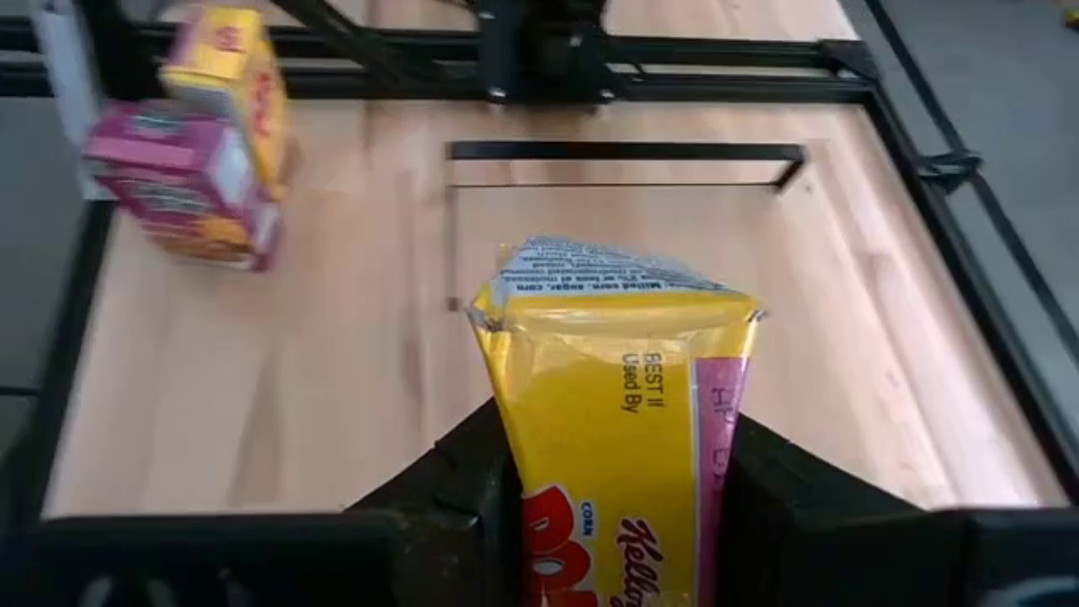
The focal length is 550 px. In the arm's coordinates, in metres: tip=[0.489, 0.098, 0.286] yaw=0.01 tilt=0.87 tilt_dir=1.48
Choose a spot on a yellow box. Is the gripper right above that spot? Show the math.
Yellow box: pixel (616, 405)
Where the gripper would land: (604, 397)
Offset right in the image ≈ -0.007 m, ignoring height (the point only appears right of the landing spot because of the viewpoint)
Offset up in the image ≈ -0.014 m
Image right, in the arm's axes = (cos(yaw), sin(yaw)) = (cos(0.01), sin(0.01)) = (1.000, 0.010)
Image up, in the arm's axes = (-sin(yaw), cos(yaw)) = (-0.010, 1.000)
Move = offset right · image right + offset up · image up = -0.007 · (1.000, 0.010) + (-0.014) · (-0.010, 1.000) = (-0.007, -0.014) m
New position = tip + move = (0.489, 0.098) + (-0.007, -0.014) = (0.482, 0.084) m
Distance to move = √((-0.007)² + (-0.014)²) = 0.016 m
Lined up (within 0.02 m)? 0.016 < 0.02, so yes
